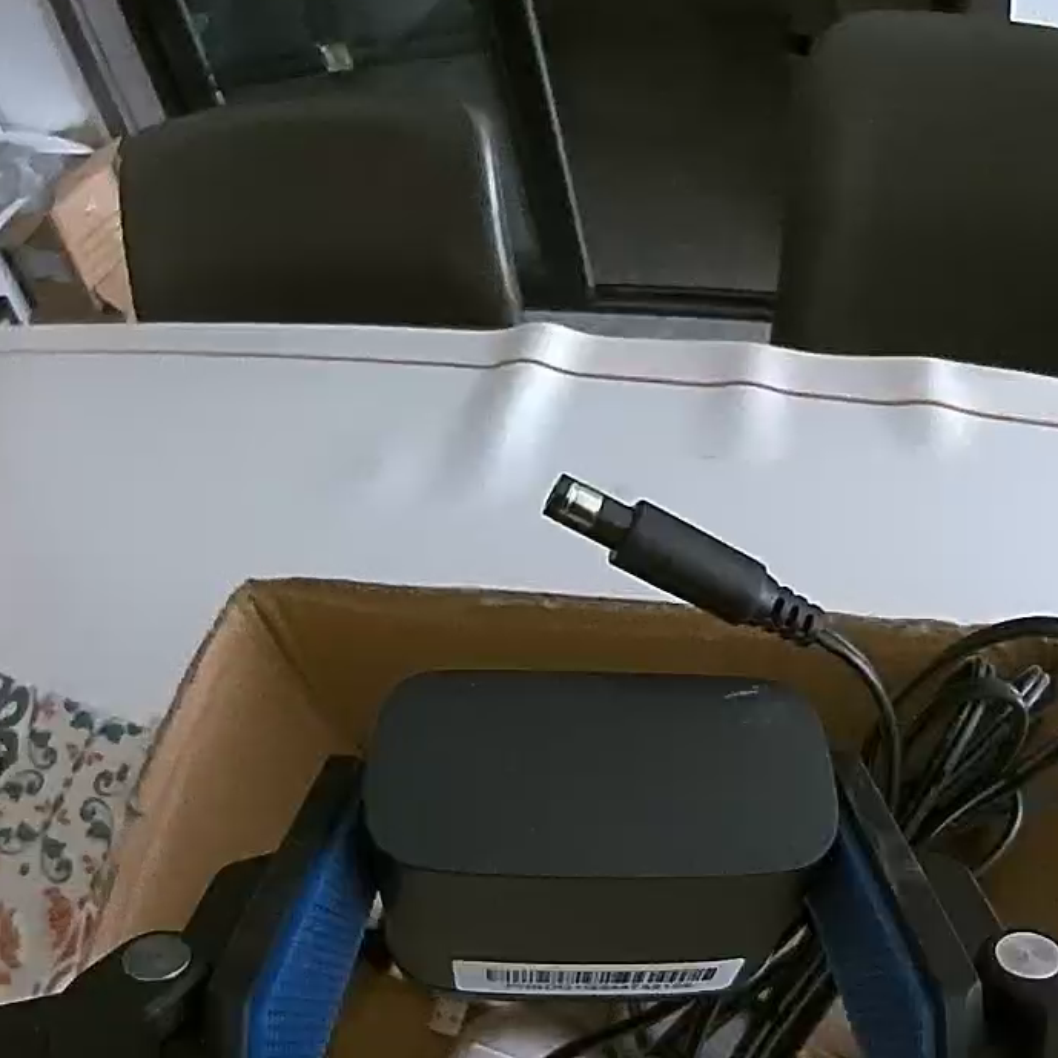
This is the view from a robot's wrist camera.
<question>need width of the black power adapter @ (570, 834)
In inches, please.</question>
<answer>Around 2.0 in across.</answer>
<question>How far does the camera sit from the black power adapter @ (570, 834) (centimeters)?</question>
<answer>About 9.6 cm.</answer>
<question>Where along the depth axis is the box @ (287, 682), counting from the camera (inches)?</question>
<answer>Somewhere near 11.5 in.</answer>
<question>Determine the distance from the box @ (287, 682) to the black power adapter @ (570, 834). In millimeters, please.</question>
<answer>My estimate is 218 mm.</answer>
